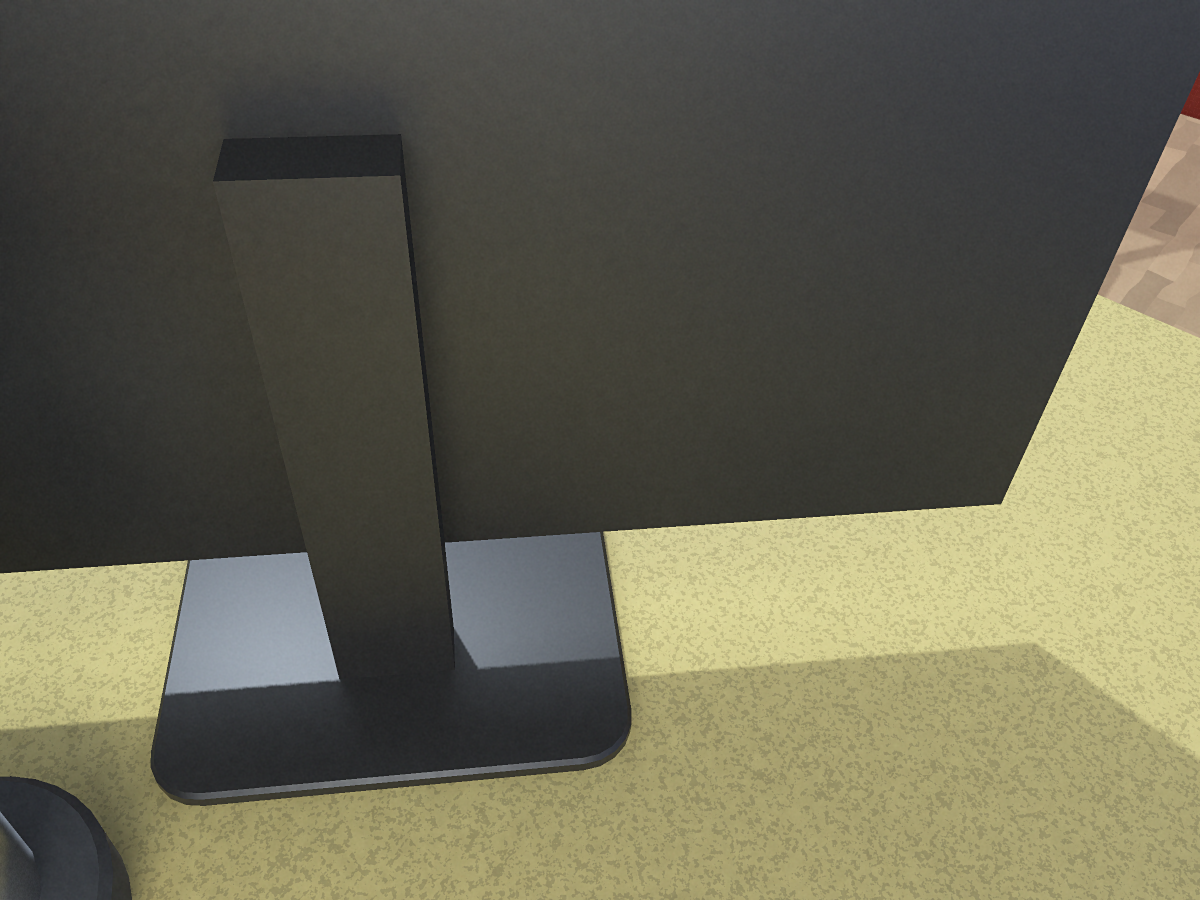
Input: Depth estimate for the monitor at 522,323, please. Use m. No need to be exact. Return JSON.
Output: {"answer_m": 0.40}
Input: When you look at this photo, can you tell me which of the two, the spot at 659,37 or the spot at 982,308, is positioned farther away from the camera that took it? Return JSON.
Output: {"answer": "spot at 982,308"}
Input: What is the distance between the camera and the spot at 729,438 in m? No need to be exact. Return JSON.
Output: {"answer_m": 0.46}
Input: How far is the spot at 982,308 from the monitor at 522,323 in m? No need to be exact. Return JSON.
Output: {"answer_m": 0.18}
